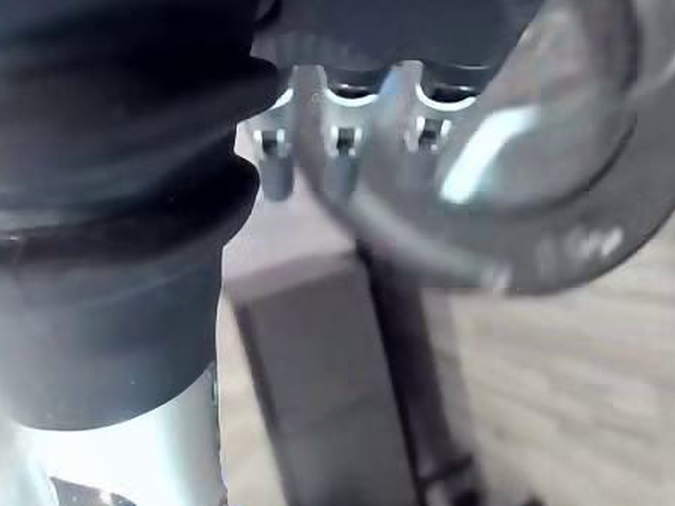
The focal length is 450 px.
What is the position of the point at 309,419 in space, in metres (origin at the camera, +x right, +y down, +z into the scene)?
(-0.073, 0.430, 1.202)

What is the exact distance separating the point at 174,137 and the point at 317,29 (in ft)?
0.119

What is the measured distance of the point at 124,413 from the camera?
0.067m

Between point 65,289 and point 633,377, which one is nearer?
point 65,289

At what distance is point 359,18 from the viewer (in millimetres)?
71

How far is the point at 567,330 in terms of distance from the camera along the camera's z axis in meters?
1.011

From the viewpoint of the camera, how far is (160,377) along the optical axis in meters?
0.067

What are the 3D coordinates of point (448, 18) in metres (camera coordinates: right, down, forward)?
(0.017, -0.037, 0.071)

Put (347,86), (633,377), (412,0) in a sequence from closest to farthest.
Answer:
1. (412,0)
2. (347,86)
3. (633,377)

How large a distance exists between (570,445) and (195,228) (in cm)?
131.1

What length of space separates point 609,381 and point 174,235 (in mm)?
1095

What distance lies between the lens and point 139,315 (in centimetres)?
6.1

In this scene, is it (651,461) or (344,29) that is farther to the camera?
(651,461)

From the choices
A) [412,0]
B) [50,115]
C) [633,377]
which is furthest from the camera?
[633,377]

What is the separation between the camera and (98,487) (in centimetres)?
7.2

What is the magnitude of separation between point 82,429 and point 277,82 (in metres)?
0.059

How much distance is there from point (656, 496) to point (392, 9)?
3.952 feet

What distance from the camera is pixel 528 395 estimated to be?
48.18 inches

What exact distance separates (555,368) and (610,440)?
0.575 ft

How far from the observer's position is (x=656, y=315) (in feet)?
2.639

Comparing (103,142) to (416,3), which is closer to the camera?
(103,142)

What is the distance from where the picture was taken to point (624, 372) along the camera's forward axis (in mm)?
910

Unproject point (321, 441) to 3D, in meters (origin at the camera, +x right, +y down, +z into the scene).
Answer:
(-0.042, 0.492, 1.214)
